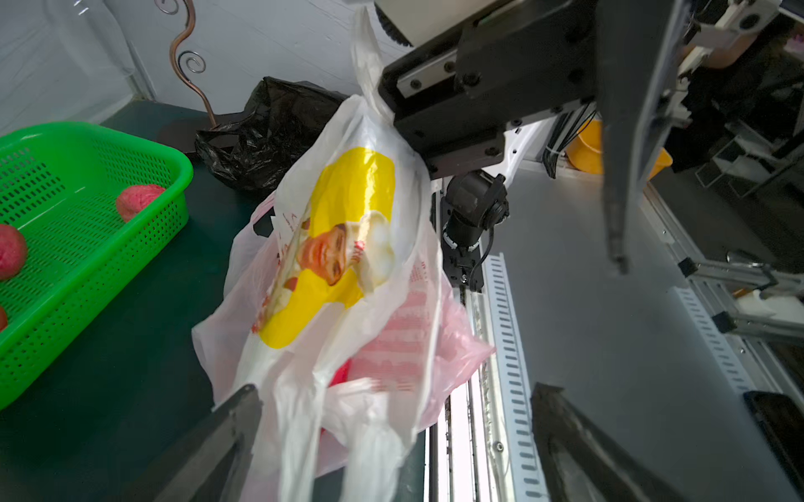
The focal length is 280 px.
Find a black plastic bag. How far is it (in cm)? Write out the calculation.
Pixel: (269, 126)
Opposite edges: (219, 180), (302, 82)
Size in the image = sqrt((302 - 219)^2 + (180 - 82)^2) = 128 px
True size ≈ 20.3 cm
Distance from the camera = focal length * true size / size in the image = 280 * 20.3 / 128 = 44.4 cm
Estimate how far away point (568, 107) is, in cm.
12.8
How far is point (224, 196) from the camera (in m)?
0.511
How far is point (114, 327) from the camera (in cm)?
35.5
